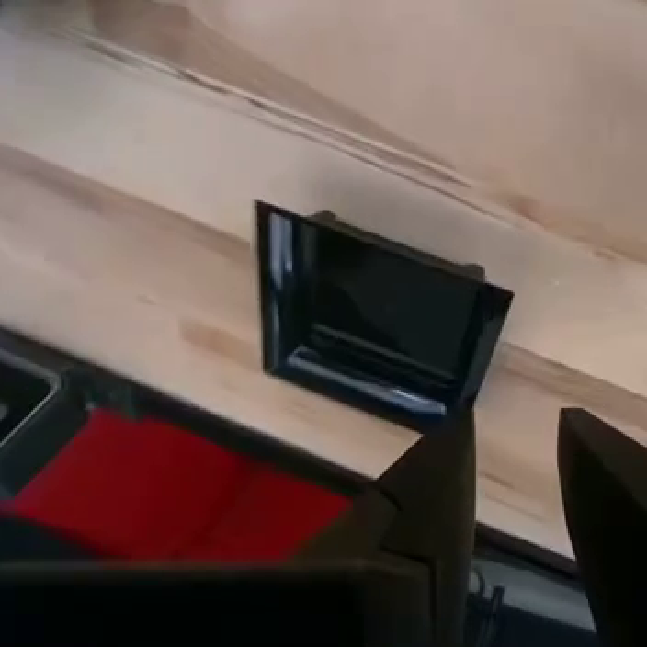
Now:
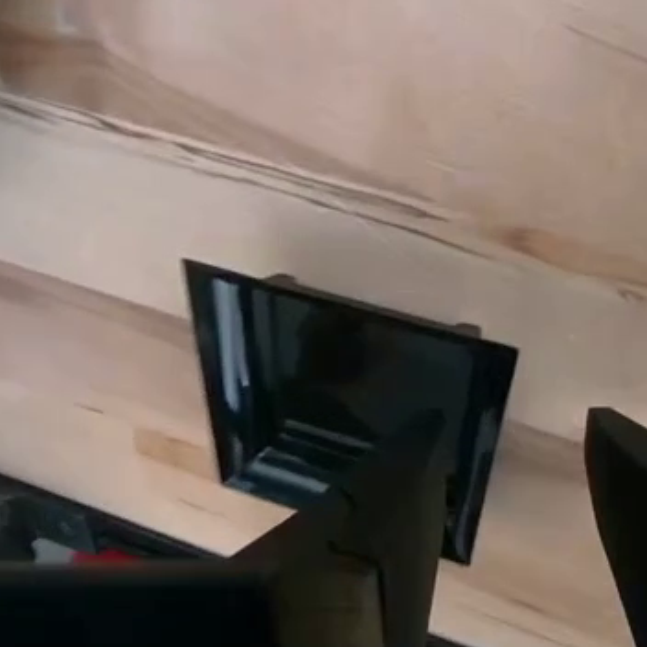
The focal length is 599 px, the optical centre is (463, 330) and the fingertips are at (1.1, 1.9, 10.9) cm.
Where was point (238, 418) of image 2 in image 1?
[280, 322]
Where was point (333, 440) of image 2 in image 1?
[357, 343]
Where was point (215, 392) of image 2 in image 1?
[266, 302]
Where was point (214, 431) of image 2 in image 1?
[263, 332]
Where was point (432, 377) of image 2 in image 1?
[441, 303]
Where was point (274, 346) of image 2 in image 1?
[315, 269]
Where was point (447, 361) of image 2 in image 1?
[455, 293]
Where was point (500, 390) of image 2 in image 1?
[496, 320]
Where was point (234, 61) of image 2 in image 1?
[305, 42]
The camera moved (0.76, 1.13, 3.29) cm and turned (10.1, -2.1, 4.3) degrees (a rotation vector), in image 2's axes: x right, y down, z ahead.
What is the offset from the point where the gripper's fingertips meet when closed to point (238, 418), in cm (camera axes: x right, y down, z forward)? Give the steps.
Same point in image 1: (280, 322)
Lens distortion: small
With the camera's turn undone = (280, 322) rotated by (-10.1, 2.1, -4.3) degrees = (305, 441)
Disparity in x = 305 - 238 = 67 px
Pixels from centre = 305 - 463 = -158 px
Depth = (focal length * move right - pixels from centre * move ahead) / disparity = (599 * 0.76 - (-158) * 3.29) / 67 = (455.24 - (-519.82)) / 67 = 975.06 / 67 = 14.6 cm
Right of the camera = (x - centre x) * depth / focal length = (238 - 463) * 14.6 / 599 = -5.5 cm
Down from the camera = (y - centre y) * depth / focal length = (418 - 330) * 14.6 / 599 = 2.1 cm
From the fingertips = (right, down, depth) - fingertips = (-5.5, 2.1, 14.6) - (1.1, 1.9, 10.9) = (-6.6, 0.2, 3.7) cm
Would the fingertips close on that exact spot? no
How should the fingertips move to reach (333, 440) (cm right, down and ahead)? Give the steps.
Same point in image 1: (357, 343)
Lens distortion: small
With the camera's turn undone = (357, 343) rotated by (-10.1, 2.1, -4.3) degrees = (383, 457)
Disparity in x = 383 - 333 = 50 px
Pixels from centre = 383 - 463 = -80 px
Depth = (focal length * move right - pixels from centre * move ahead) / disparity = (599 * 0.76 - (-80) * 3.29) / 50 = (455.24 - (-263.2)) / 50 = 718.44 / 50 = 14.4 cm
Right of the camera = (x - centre x) * depth / focal length = (333 - 463) * 14.4 / 599 = -3.1 cm
Down from the camera = (y - centre y) * depth / focal length = (440 - 330) * 14.4 / 599 = 2.6 cm
From the fingertips = (right, down, depth) - fingertips = (-3.1, 2.6, 14.4) - (1.1, 1.9, 10.9) = (-4.2, 0.7, 3.5) cm
Would the fingertips close on that exact spot? no
